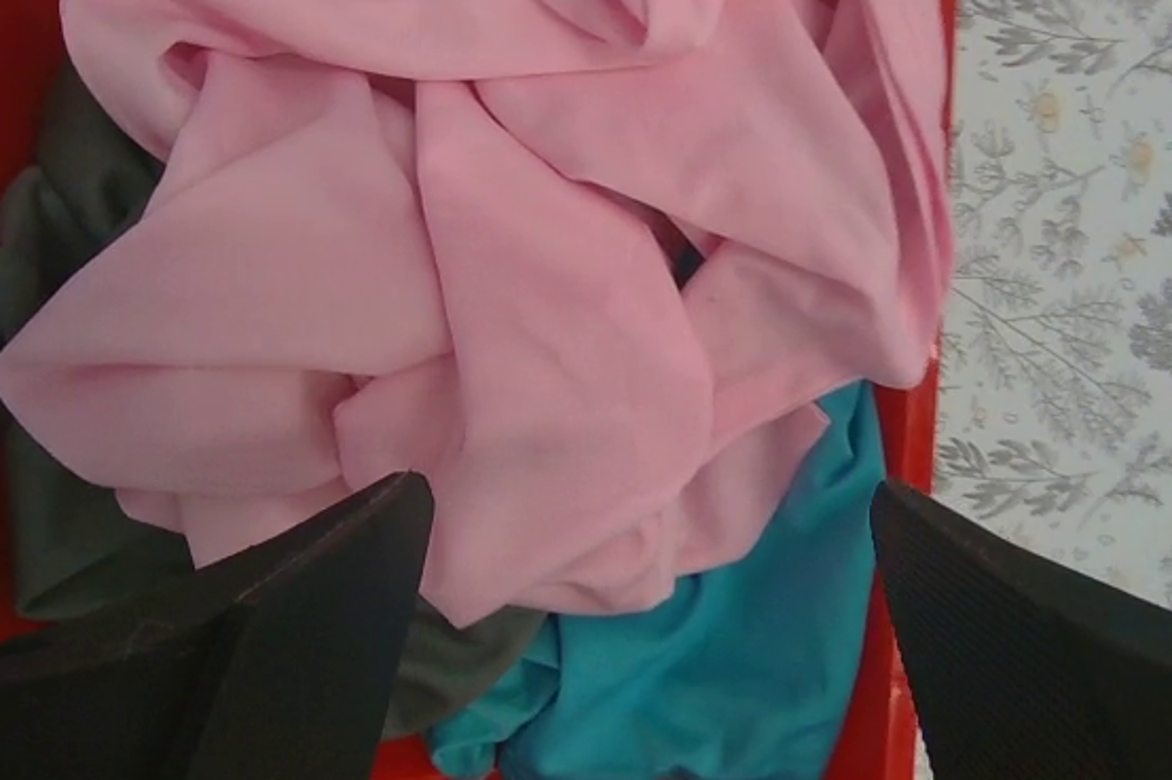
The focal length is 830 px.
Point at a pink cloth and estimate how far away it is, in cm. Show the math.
Pixel: (426, 127)
Opposite edges: (106, 252), (950, 252)
Size in pixels = 950 - 106 = 844 px
Physical size ~ 22.8 cm
Distance = focal length * physical size / size in pixels = 830 * 22.8 / 844 = 22.4 cm
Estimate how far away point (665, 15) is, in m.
0.221
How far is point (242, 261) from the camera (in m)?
0.192
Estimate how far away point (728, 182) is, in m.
0.242
